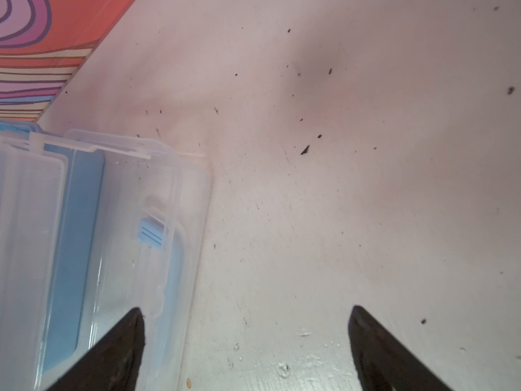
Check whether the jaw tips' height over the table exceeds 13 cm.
nope
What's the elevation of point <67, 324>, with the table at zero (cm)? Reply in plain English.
It's 1.8 cm up.
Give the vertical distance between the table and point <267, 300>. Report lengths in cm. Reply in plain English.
It's 0.0 cm up.
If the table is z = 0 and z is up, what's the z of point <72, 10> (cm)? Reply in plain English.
Its height is 2.4 cm.
